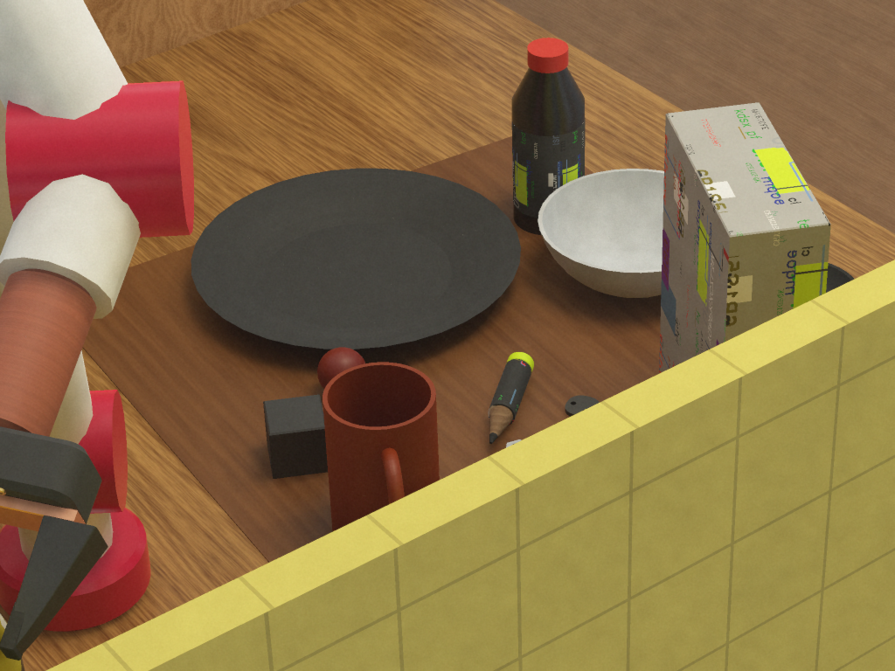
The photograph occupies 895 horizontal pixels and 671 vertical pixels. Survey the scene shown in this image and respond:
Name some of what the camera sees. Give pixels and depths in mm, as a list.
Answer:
- bowl (608, 231): 1793 mm
- bottle (545, 130): 1757 mm

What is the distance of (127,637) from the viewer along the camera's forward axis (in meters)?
0.764

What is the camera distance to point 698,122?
150.9 cm

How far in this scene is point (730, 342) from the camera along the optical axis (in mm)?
887

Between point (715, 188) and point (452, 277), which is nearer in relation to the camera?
point (715, 188)

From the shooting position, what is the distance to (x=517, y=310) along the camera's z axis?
172.9 cm

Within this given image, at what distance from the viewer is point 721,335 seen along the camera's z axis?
1.451 m

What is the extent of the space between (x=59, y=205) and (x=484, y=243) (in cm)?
71.6

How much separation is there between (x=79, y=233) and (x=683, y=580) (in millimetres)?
343

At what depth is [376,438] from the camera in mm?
1454

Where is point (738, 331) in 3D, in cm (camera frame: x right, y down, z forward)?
(17.5, -0.2, 144.2)

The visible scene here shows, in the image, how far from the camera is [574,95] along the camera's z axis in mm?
1758

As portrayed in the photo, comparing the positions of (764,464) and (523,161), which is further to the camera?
(523,161)

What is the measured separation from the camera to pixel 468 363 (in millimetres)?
1677

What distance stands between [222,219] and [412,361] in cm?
21.5

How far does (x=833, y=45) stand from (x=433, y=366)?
2399mm

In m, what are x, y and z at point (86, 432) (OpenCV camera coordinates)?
(-0.212, 0.057, 1.406)

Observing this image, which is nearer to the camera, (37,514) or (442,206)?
(37,514)
